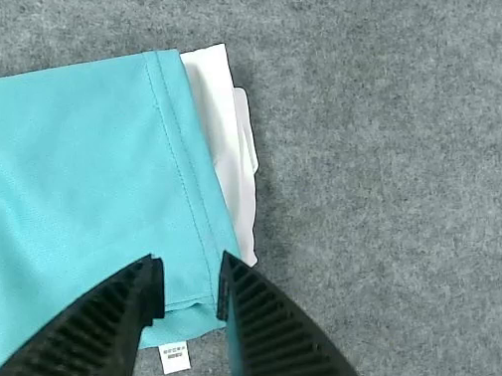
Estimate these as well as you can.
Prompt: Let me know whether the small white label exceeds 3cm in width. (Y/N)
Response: N

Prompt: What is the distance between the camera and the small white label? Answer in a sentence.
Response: It's roughly 22.1cm from the lens.

